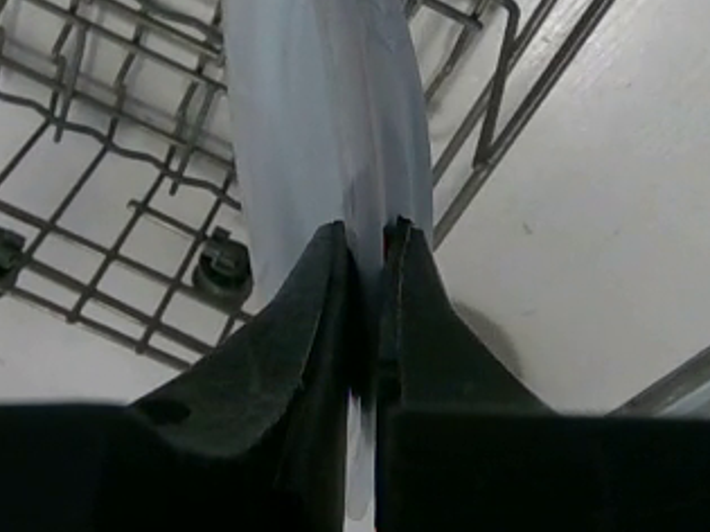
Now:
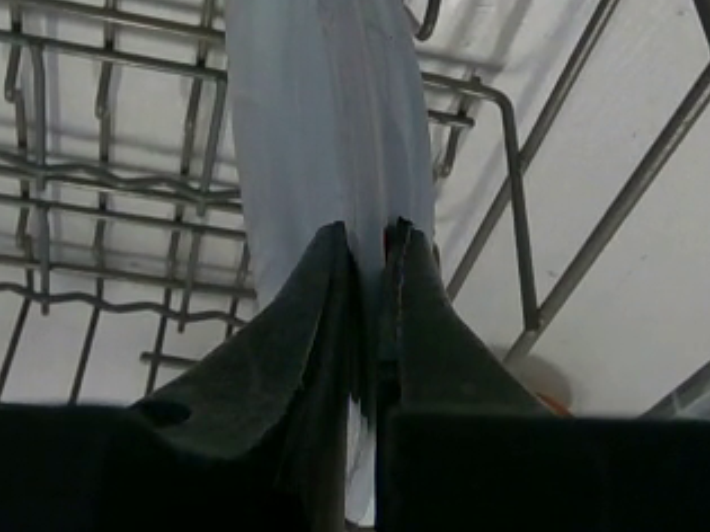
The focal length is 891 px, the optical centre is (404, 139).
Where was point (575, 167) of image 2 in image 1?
[568, 109]
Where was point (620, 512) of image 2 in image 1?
on the gripper
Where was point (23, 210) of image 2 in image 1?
[67, 25]
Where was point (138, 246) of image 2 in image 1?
[156, 98]
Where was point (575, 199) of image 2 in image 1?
[563, 145]
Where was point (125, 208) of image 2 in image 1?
[155, 47]
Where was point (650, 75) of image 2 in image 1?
[652, 21]
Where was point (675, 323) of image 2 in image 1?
[635, 319]
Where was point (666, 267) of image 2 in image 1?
[636, 248]
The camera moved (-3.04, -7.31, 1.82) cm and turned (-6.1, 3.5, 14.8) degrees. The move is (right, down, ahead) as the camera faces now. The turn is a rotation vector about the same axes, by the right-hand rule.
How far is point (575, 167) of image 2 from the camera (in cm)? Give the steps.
Match in image 1: (568, 109)
Lens distortion: small
Corrected for the turn = (568, 109) rotated by (6.1, -3.5, -14.8) degrees = (489, -19)
Shift in y = -19 - 167 = -186 px
Pixels from centre = -19 - 139 = -158 px
Depth = (focal length * move down - pixels from centre * move ahead) / shift = (891 * (-7.31) - (-158) * 1.82) / (-186) = (-6513.21 - (-287.56)) / (-186) = -6225.65 / (-186) = 33.5 cm
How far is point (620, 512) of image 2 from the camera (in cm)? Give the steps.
Match in image 1: it moves with the camera, so can't triangulate
Depth by eye: about 3.1 cm
